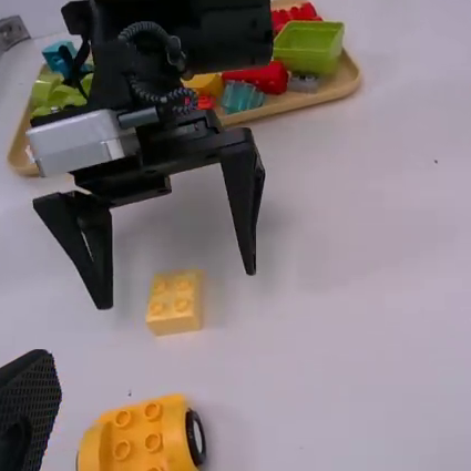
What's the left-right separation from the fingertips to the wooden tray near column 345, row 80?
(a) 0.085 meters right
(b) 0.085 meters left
(a)

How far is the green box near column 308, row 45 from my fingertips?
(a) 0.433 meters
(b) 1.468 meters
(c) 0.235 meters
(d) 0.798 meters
(a)

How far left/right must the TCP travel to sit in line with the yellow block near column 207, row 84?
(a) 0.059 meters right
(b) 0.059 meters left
(b)

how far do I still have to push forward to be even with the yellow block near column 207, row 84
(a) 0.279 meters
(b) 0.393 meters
(b)

